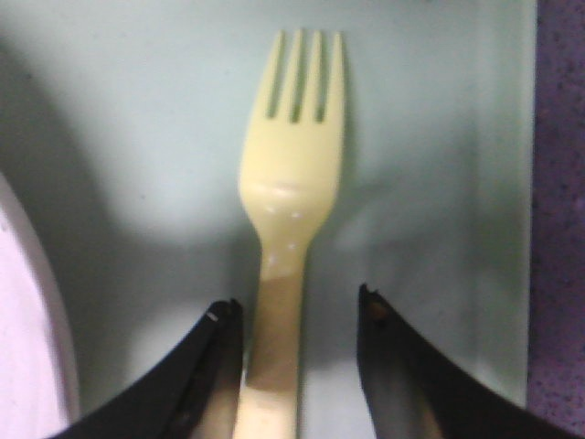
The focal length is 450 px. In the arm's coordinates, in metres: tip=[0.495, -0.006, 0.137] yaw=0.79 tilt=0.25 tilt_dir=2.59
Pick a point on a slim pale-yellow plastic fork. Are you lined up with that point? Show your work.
Slim pale-yellow plastic fork: pixel (291, 230)
Where the gripper would land: (302, 323)
Error right in the image ≈ -0.003 m
Error up in the image ≈ 0.025 m
Image right, in the arm's axes = (cos(yaw), sin(yaw)) = (cos(0.79), sin(0.79)) = (0.704, 0.710)
Image up, in the arm's axes = (-sin(yaw), cos(yaw)) = (-0.710, 0.704)
Move = error right × image right + error up × image up = -0.003 × (0.704, 0.710) + 0.025 × (-0.710, 0.704) = (-0.020, 0.015) m
Goal = tip + move = (0.495, -0.006) + (-0.020, 0.015) = (0.475, 0.009) m
Length of the move = √((-0.020)² + 0.015²) = 0.025 m
Lined up (within 0.02 m)? 0.025 ≥ 0.02, so no
